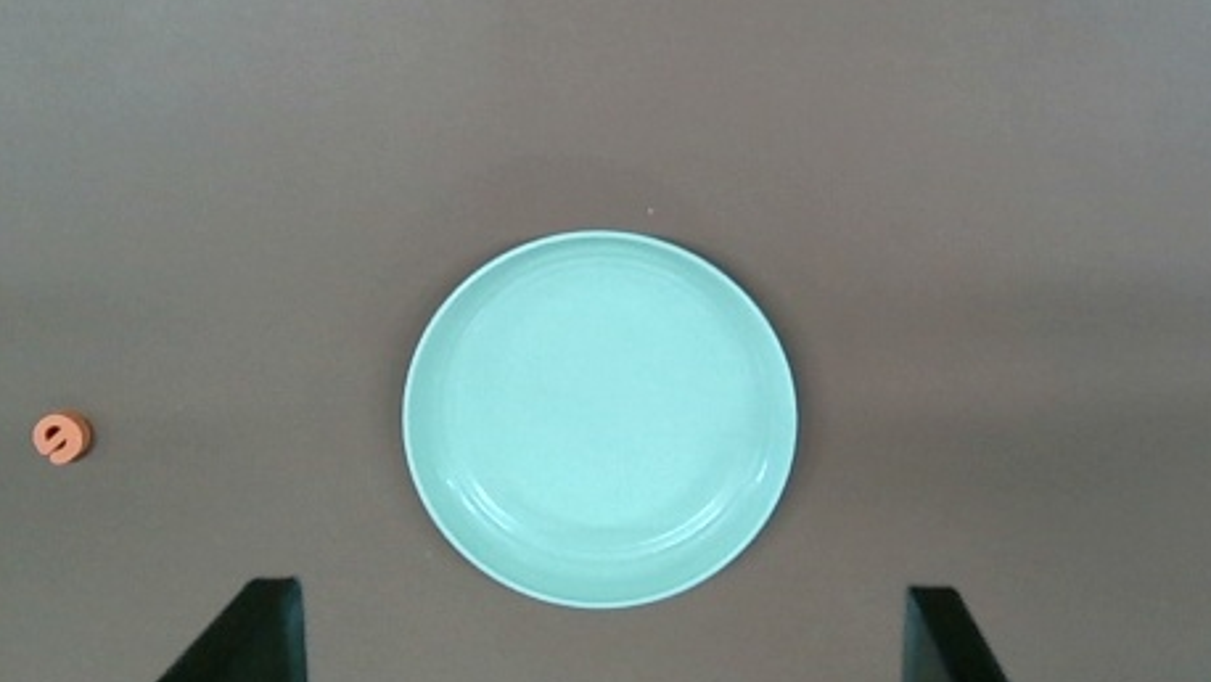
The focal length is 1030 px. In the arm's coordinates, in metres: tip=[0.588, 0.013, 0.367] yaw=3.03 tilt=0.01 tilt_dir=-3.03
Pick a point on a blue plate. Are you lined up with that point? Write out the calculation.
Blue plate: pixel (601, 403)
Where the gripper would land: (649, 272)
Gap right in the image: about -0.026 m
Gap up in the image: about -0.069 m
Image right, in the arm's axes = (cos(yaw), sin(yaw)) = (cos(3.03), sin(3.03)) = (-0.994, 0.111)
Image up, in the arm's axes = (-sin(yaw), cos(yaw)) = (-0.111, -0.994)
Move = gap right * image right + gap up * image up = -0.026 * (-0.994, 0.111) + (-0.069) * (-0.111, -0.994) = (0.034, 0.066) m
Target = tip + move = (0.588, 0.013) + (0.034, 0.066) = (0.622, 0.079) m
Length of the move = sqrt(0.034^2 + 0.066^2) = 0.074 m
Lined up (within 0.02 m)? 0.074 >= 0.02, so no
